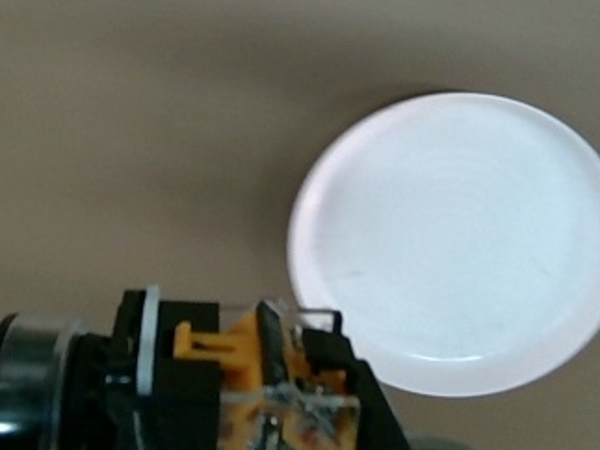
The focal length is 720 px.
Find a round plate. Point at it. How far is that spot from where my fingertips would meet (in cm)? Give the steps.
Where the fingertips would meet: at (182, 389), depth ~ 16.4 cm
Round plate: at (461, 227), depth ~ 41.7 cm
Forward = object depth - fingertip depth = 41.7 - 16.4 = 25.3 cm
Right of the fingertips ~ 14.5 cm
Down from the fingertips ~ -0.2 cm
Total distance = sqrt(forward**2 + right**2 + down**2) = sqrt(25.3**2 + 14.5**2 + (-0.2)**2) = 29.2 cm
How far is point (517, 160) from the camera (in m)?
0.402
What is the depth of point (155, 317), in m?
0.132
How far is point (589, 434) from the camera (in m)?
0.437
